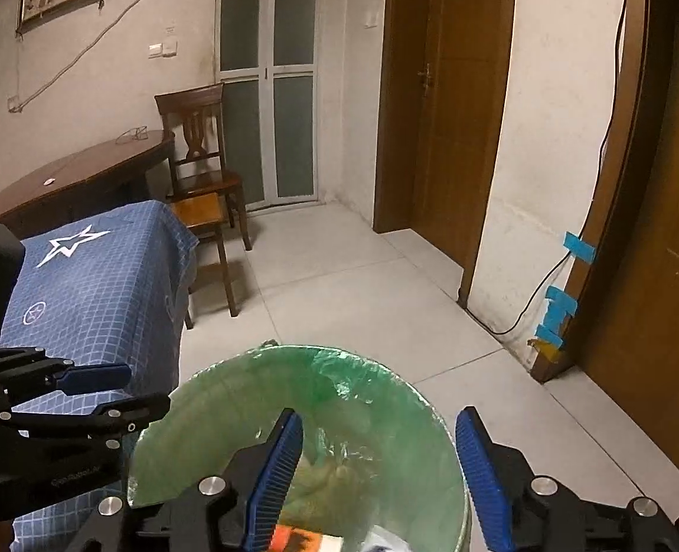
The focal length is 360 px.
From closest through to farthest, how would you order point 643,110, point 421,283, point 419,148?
point 643,110, point 421,283, point 419,148

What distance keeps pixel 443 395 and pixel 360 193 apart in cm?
158.6

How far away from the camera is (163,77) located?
1831 millimetres

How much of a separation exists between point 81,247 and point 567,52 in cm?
131.4

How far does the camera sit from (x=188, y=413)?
27.6 cm

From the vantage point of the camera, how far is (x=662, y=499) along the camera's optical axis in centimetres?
65.3

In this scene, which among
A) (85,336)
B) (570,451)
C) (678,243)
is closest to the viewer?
(85,336)

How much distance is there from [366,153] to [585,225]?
153.4cm

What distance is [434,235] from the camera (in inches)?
82.36

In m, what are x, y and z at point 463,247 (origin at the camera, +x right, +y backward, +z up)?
(0.653, -1.848, 0.160)

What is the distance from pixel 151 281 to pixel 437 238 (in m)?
1.829

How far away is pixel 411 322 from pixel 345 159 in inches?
57.69

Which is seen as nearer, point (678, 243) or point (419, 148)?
point (678, 243)

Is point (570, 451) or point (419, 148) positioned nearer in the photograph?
point (570, 451)

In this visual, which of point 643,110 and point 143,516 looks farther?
point 643,110

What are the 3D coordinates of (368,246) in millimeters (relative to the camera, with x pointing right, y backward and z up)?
(165, -2112, 173)

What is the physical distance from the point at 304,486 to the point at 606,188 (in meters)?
1.047

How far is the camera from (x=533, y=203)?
110.0cm

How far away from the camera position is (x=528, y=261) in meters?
1.171

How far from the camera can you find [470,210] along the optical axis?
1.733 meters

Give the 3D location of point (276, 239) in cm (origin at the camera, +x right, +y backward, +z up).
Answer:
(-39.2, -221.6, 22.9)

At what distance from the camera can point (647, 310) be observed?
89.2 centimetres

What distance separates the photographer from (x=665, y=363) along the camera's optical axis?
824mm
